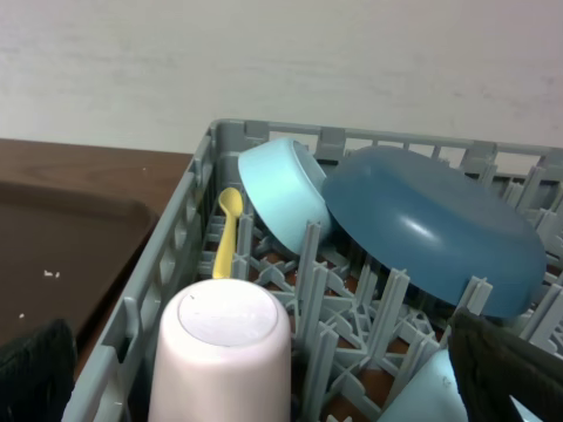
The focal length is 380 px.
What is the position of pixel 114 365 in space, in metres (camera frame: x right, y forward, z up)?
(-0.078, 0.172, -0.072)

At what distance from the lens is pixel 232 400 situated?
0.486 ft

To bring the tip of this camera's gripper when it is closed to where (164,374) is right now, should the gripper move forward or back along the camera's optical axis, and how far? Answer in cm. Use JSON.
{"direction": "forward", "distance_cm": 6.0}

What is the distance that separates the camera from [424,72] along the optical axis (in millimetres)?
562

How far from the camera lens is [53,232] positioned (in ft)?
1.30

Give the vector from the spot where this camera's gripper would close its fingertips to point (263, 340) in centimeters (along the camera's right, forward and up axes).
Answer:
(-0.1, 6.0, -1.8)

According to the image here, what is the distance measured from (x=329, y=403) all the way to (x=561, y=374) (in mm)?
220

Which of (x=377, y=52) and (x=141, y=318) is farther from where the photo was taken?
(x=377, y=52)

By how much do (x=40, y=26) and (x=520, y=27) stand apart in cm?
67.2

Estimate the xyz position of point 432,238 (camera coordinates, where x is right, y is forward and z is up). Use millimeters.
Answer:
(106, 278, -20)

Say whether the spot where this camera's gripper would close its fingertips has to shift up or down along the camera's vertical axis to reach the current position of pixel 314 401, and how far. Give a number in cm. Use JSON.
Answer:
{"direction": "down", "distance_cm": 8.2}

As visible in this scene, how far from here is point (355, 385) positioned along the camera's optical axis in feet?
0.85

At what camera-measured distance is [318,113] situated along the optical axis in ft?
1.93

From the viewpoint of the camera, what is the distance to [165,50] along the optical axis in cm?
54.0

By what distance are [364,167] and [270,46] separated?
300 mm

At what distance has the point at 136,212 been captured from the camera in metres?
0.44

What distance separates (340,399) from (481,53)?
51.3 centimetres

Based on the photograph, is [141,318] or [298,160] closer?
[141,318]

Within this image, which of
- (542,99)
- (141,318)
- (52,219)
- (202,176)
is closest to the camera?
(141,318)

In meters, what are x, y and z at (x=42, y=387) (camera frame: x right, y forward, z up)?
(-0.052, 0.079, -0.039)

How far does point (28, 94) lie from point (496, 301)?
26.23 inches

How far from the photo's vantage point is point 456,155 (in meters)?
0.50

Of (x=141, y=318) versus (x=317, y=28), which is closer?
(x=141, y=318)

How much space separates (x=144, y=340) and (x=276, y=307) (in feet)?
0.30

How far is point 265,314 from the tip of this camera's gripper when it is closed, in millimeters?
73

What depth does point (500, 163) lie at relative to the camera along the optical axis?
0.52m

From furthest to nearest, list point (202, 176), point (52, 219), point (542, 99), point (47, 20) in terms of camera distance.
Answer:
1. point (542, 99)
2. point (47, 20)
3. point (52, 219)
4. point (202, 176)
